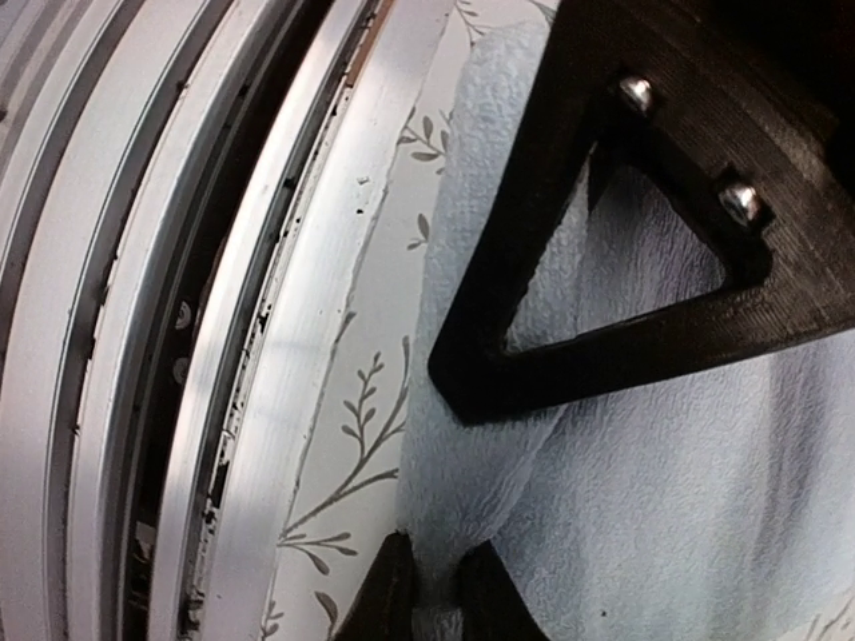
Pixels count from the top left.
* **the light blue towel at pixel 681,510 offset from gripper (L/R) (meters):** right by 0.073
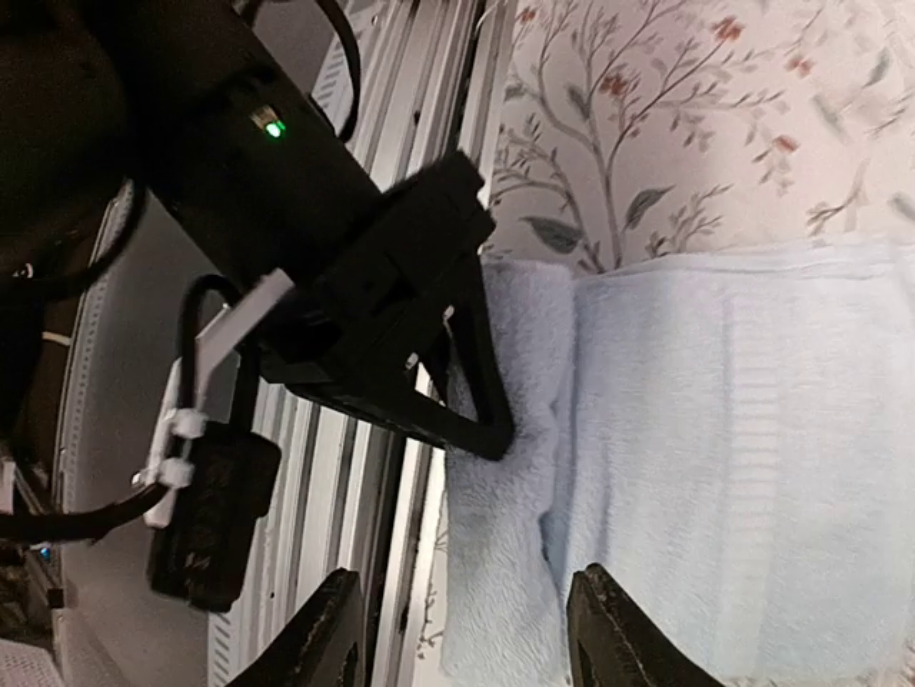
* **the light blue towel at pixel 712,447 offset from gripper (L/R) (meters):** right by 0.101
